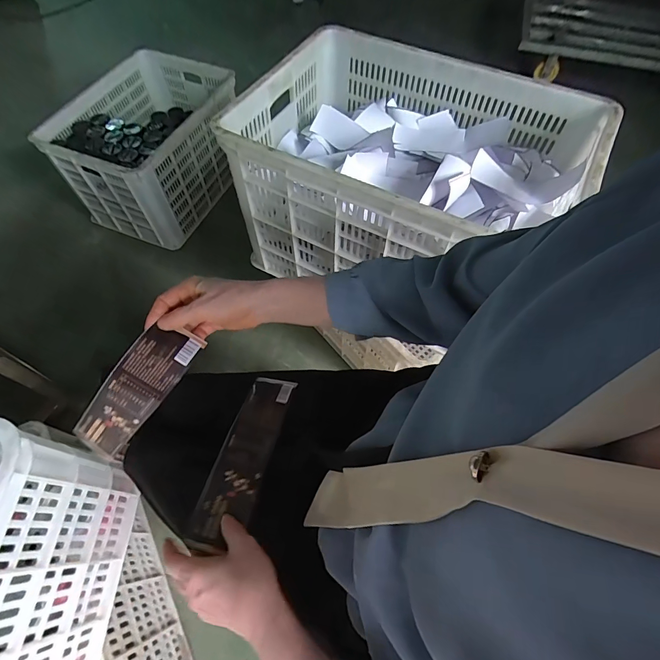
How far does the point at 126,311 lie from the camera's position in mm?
1331

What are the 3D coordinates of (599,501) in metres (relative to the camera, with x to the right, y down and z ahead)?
(0.137, 0.087, 0.192)

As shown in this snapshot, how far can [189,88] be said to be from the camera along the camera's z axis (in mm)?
1446

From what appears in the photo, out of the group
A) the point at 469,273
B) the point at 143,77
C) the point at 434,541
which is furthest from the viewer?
the point at 143,77

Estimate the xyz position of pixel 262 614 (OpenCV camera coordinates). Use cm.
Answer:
(-6.1, 25.6, 34.0)

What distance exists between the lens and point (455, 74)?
29.81 inches

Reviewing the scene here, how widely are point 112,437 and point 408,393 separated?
37.6cm

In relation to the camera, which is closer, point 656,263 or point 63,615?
point 656,263

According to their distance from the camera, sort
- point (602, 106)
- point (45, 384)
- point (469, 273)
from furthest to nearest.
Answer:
point (45, 384) → point (602, 106) → point (469, 273)

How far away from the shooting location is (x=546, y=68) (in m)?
1.869

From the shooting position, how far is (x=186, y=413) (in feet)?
2.257

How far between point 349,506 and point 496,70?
81.4cm

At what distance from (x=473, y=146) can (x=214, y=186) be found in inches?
39.24

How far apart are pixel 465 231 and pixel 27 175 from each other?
172.0cm

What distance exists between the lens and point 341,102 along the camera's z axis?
907 mm

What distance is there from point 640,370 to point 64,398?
1.269 meters

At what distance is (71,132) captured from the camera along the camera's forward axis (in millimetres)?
1199

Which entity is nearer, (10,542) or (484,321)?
(484,321)

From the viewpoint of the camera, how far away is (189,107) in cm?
152.7

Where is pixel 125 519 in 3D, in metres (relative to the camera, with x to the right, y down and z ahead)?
(-0.355, 0.328, 0.655)

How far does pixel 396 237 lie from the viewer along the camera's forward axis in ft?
2.041

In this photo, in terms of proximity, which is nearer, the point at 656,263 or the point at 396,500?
the point at 656,263

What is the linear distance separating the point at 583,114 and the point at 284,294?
0.679 metres
